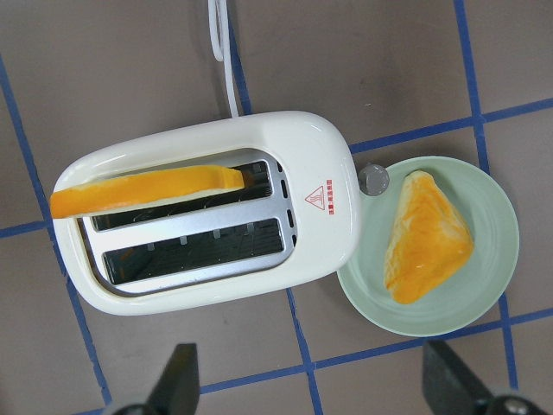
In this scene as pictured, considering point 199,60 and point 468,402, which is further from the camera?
point 199,60

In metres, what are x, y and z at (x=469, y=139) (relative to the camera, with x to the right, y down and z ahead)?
(0.208, -0.074, 0.436)

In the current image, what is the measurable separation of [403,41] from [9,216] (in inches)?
18.52

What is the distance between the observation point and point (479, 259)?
0.451m

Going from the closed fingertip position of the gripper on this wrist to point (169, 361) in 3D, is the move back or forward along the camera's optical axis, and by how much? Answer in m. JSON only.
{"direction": "back", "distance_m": 0.028}

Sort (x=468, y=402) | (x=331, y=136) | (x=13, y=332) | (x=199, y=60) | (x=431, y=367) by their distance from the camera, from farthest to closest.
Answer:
(x=13, y=332) → (x=199, y=60) → (x=331, y=136) → (x=431, y=367) → (x=468, y=402)

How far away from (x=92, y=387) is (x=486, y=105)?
0.557 meters

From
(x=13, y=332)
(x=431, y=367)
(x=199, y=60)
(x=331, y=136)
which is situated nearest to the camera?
(x=431, y=367)

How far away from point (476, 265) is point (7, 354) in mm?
559

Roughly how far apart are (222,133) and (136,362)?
0.338 meters

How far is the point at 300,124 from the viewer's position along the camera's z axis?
0.275 metres

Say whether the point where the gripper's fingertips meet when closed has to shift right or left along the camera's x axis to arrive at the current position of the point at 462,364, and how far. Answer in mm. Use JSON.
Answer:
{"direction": "right", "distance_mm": 47}

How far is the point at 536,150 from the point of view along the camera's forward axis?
43.8 cm

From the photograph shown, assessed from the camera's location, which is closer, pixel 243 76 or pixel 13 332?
pixel 243 76

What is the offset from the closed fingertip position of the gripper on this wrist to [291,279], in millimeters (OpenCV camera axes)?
(-2, -5, 134)

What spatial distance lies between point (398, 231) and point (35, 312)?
0.424 m

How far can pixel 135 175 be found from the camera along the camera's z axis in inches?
8.22

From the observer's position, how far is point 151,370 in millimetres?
481

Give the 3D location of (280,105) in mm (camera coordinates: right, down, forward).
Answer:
(2, -109, 429)

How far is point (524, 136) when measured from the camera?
436mm

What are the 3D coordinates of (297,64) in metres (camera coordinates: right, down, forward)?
(0.020, -0.150, 0.423)

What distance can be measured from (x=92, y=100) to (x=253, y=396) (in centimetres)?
38.5

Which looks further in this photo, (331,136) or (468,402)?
(331,136)

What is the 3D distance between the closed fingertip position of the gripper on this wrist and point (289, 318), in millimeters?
318

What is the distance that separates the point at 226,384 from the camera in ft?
1.586

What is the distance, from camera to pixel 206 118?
431mm

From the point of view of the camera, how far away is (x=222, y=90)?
1.398 feet
